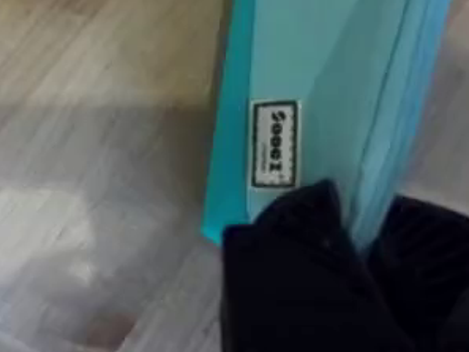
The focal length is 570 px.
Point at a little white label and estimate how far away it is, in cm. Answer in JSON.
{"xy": [273, 125], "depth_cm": 20.5}
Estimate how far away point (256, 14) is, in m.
0.212
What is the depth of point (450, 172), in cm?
28.9
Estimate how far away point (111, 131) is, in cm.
24.4
